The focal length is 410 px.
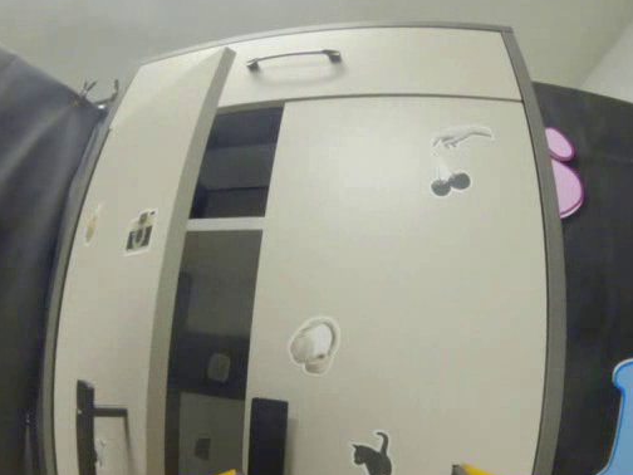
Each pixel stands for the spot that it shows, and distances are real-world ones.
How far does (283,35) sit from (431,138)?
11.36 inches

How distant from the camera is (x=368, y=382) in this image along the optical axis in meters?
0.305

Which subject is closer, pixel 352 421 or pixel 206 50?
pixel 352 421

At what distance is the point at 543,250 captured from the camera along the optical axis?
0.315 meters

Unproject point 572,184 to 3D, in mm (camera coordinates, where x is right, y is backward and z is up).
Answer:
(519, -713, 149)

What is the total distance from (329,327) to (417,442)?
133 millimetres

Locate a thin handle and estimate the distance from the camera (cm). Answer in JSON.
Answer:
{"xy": [297, 55], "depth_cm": 47.3}

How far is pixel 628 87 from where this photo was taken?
134.8cm

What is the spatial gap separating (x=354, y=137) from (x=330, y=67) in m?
0.134

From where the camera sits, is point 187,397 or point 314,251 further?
point 187,397

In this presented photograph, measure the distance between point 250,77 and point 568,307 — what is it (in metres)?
0.688

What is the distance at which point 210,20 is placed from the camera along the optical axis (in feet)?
5.206

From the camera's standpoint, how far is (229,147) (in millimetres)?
554

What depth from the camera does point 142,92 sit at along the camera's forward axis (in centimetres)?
50.3

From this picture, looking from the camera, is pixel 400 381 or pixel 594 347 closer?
pixel 400 381

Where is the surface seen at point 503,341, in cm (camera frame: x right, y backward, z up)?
(15.3, -29.4, -9.2)

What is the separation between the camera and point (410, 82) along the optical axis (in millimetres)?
422

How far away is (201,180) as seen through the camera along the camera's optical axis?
0.689 metres
